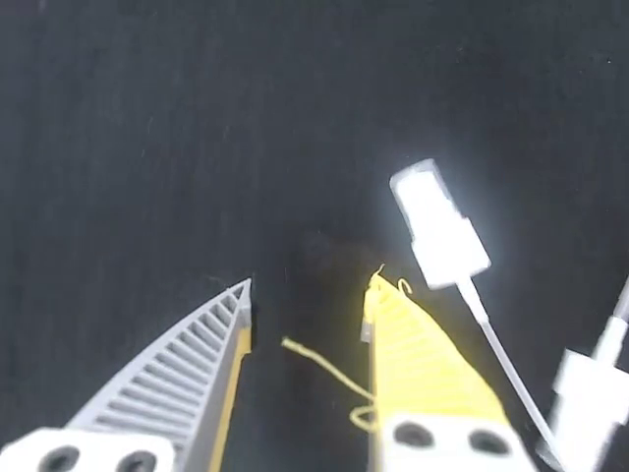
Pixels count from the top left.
| camera-to-surface at (266, 329) distance | 0.155 meters |
| lens-to-surface at (621, 281) distance | 0.166 meters |
| the surface at (44, 282) camera depth | 0.151 meters |
| spatial distance the surface at (266, 329) to the surface at (360, 208) | 0.054 meters |
| 3D dist the surface at (44, 282) to the surface at (177, 53) | 0.091 meters |
